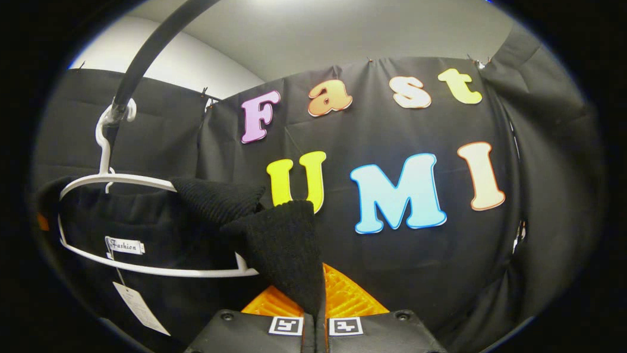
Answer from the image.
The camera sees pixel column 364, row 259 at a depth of 581 mm.
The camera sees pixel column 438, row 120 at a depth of 625 mm.
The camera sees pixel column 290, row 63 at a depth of 2547 mm.
